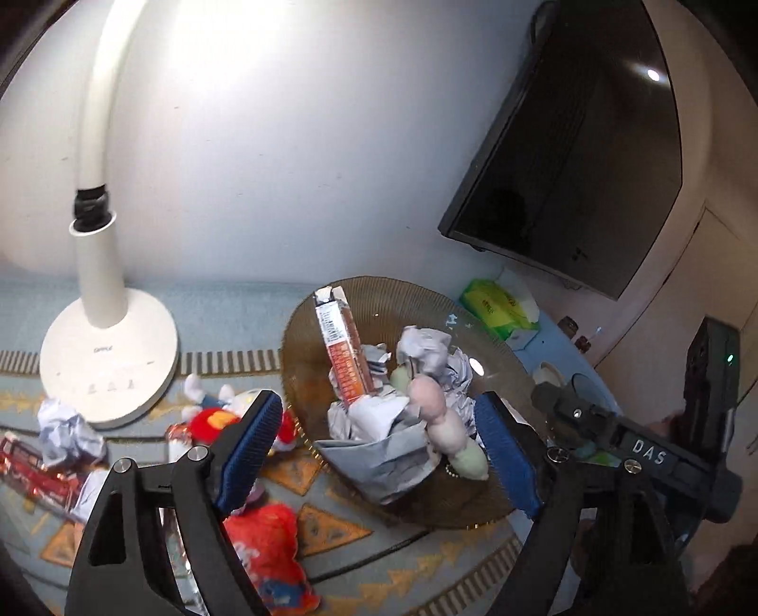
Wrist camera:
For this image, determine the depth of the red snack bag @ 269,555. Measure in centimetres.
Its depth is about 12.6 centimetres.
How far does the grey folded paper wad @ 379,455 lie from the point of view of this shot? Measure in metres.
Somewhere near 0.164 metres.
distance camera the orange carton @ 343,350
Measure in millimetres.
Its depth is about 215 millimetres.
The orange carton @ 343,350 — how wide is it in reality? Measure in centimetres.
Somewhere near 2.7 centimetres.
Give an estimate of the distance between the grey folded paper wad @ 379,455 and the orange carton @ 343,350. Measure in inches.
Somewhere around 3.3 inches.
